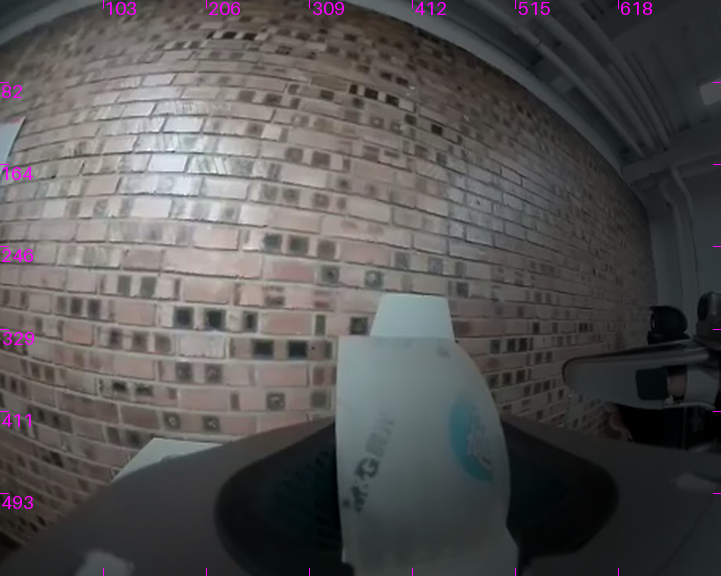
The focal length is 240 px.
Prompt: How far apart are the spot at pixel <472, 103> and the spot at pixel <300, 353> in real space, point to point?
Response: About 106.8 cm.

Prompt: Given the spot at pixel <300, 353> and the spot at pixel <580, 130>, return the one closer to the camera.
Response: The spot at pixel <300, 353>.

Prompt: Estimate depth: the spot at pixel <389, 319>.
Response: About 43.1 cm.

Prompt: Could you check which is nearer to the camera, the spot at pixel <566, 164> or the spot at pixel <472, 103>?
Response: The spot at pixel <472, 103>.

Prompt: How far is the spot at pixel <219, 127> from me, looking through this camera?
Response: About 53.5 cm.

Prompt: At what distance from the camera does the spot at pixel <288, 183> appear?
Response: About 56.4 cm.

